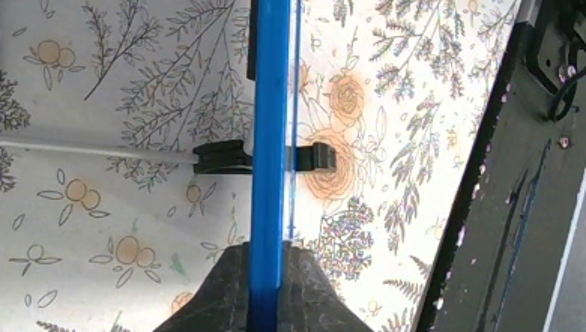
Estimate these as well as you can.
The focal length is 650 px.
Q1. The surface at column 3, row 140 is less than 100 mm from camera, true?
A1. no

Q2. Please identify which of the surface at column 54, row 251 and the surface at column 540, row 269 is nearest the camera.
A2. the surface at column 54, row 251

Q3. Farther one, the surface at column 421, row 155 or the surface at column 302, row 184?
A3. the surface at column 421, row 155

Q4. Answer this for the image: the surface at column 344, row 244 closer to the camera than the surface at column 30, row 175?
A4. no

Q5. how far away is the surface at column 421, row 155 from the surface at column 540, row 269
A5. 155 mm

